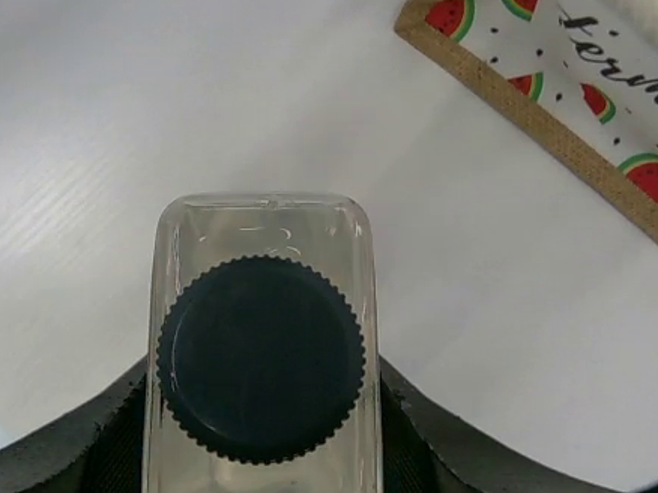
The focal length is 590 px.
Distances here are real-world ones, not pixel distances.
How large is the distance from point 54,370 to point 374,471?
22.8 cm

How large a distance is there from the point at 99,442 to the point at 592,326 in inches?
10.71

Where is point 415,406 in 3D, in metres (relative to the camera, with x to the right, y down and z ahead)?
(0.015, 0.029, 0.106)

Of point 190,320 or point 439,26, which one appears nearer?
point 190,320

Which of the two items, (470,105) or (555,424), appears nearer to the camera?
(555,424)

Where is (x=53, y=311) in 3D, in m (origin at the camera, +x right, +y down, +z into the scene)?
(-0.139, 0.033, 0.285)

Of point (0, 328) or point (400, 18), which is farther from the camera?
point (400, 18)

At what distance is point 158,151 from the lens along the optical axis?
12.03 inches

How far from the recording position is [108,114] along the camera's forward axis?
30.8 centimetres

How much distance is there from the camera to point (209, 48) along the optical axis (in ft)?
1.047

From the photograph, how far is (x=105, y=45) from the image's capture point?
0.316 m

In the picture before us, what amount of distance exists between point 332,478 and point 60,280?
0.762 ft

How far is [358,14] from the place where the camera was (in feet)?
1.077

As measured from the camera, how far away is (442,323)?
0.972 feet

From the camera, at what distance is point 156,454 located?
4.06 inches

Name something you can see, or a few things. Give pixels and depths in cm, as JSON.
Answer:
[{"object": "dark cap", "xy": [262, 364], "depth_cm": 9.1}, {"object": "bag", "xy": [610, 65], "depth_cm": 24.9}]

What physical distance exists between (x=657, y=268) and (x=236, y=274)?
280 mm

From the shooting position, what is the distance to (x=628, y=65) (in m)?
0.242
